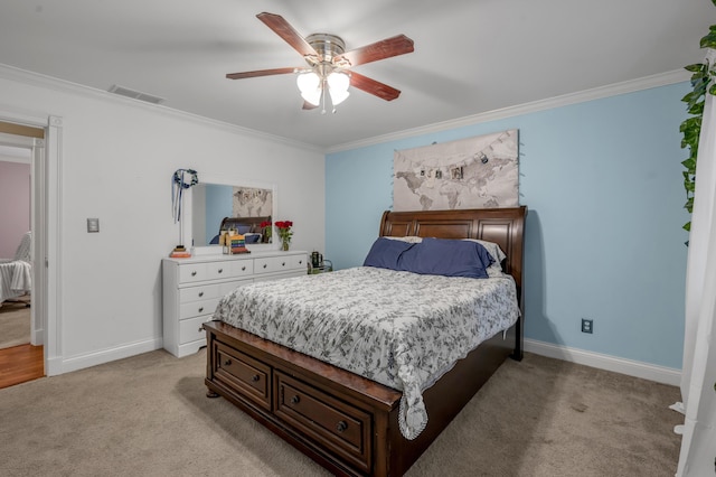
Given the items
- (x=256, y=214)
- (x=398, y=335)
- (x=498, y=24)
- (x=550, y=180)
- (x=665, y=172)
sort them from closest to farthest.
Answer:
(x=398, y=335) → (x=498, y=24) → (x=665, y=172) → (x=550, y=180) → (x=256, y=214)

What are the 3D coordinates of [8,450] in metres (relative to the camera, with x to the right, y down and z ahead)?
(-1.94, 1.18, 1.87)

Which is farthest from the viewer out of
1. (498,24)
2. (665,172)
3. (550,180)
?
(550,180)

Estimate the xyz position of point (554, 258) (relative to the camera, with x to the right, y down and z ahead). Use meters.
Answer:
(1.86, 0.19, 3.20)

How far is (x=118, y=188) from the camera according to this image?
10.3 feet

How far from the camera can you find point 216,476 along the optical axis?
5.54 feet

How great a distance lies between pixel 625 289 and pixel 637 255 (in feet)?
0.97

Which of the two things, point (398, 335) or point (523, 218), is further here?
point (523, 218)

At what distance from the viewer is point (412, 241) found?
11.9ft

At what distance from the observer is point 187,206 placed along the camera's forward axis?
362cm

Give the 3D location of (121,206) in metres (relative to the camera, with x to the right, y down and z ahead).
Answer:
(-2.21, -0.30, 3.15)

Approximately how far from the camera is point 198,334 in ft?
10.9

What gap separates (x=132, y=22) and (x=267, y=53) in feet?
2.57

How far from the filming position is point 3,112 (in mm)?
2561

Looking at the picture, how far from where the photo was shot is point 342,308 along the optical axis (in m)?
1.93

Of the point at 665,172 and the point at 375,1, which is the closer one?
the point at 375,1

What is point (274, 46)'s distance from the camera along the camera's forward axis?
224cm

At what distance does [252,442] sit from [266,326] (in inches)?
25.7

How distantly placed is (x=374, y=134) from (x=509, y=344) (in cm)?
288

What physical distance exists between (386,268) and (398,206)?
1.07m

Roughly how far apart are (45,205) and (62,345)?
1177mm

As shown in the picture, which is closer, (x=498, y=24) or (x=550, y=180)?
(x=498, y=24)

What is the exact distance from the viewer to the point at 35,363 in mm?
3059
